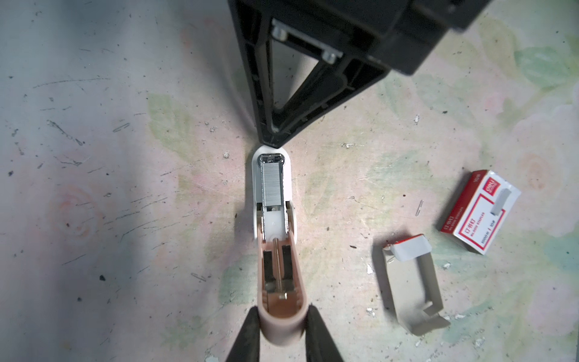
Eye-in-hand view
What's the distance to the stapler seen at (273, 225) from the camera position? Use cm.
12.9 centimetres
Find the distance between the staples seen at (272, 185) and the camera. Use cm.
13.3 centimetres
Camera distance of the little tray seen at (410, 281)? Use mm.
162 millimetres
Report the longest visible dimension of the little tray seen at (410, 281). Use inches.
2.6 inches
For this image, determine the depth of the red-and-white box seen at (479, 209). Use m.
0.148 metres
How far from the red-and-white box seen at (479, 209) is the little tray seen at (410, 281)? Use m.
0.070 metres
